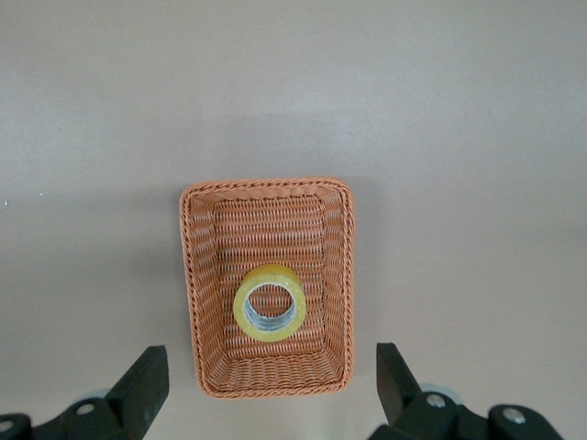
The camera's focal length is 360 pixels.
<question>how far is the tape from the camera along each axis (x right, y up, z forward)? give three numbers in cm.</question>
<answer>(-4.3, -17.0, 55.7)</answer>
